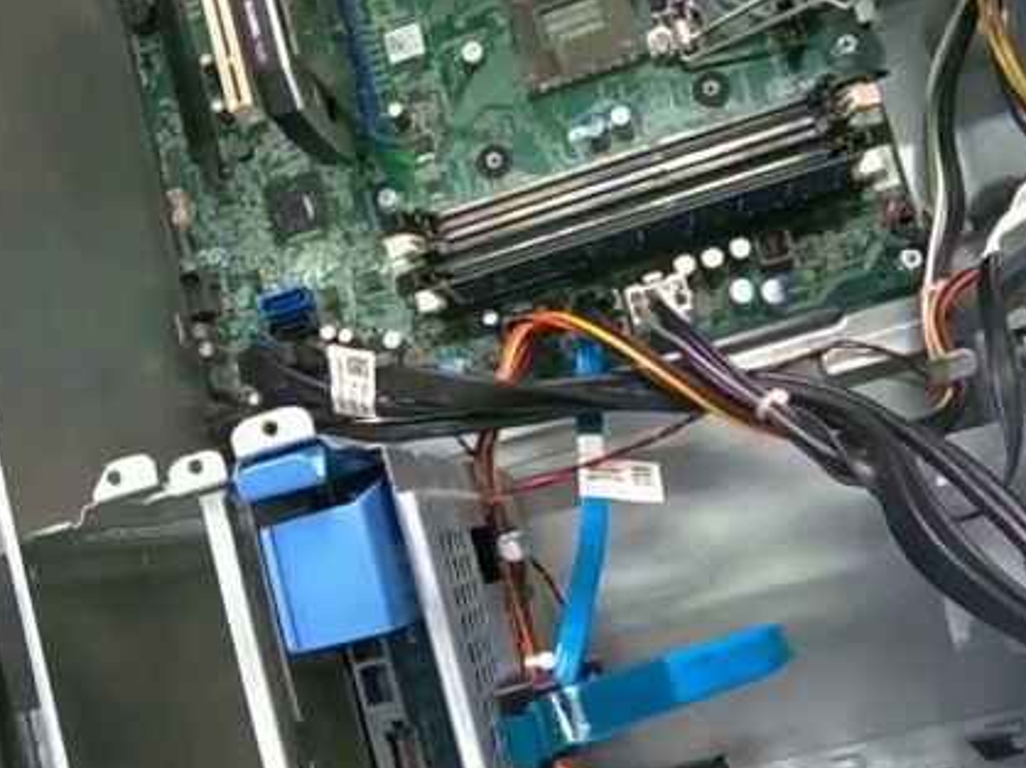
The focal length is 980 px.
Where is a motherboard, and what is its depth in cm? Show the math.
Position in the image: (452, 104)
Opposite edges: (157, 144), (875, 45)
Size in pixels = √((875 − 157)² + (144 − 45)²) = 725 px
Physical size ≈ 25.3 cm
Distance = focal length × physical size ÷ size in pixels = 980 × 25.3 ÷ 725 = 34.2 cm
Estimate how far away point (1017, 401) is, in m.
0.236
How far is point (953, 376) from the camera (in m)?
0.276
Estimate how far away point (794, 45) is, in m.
0.313
